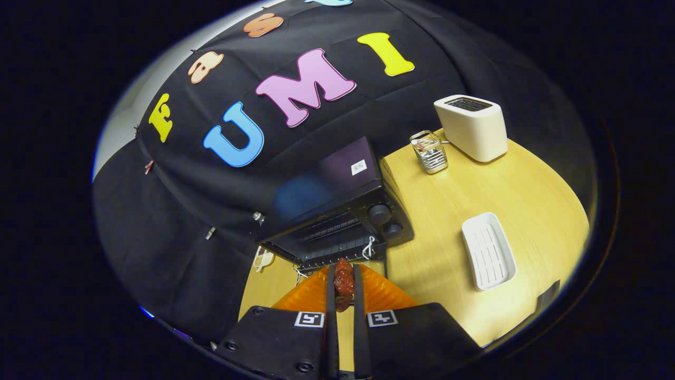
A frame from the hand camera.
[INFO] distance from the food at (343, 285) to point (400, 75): 836mm
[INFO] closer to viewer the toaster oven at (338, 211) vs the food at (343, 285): The food
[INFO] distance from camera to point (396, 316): 58mm
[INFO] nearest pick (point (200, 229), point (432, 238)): Point (432, 238)
